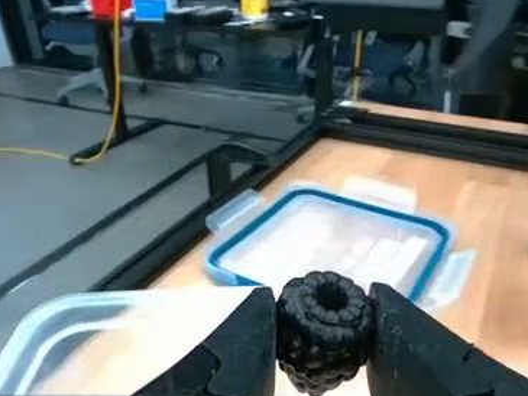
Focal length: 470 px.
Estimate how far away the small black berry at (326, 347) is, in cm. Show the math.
True size ~ 2.6 cm
Opposite edges: (326, 270), (326, 392)
Apparent size = 392 - 270 = 122 px
Distance from the camera = focal length * true size / apparent size = 470 * 2.6 / 122 = 10.0 cm
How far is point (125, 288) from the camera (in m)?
0.344
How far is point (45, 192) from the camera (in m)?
2.393
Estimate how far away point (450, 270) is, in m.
0.360
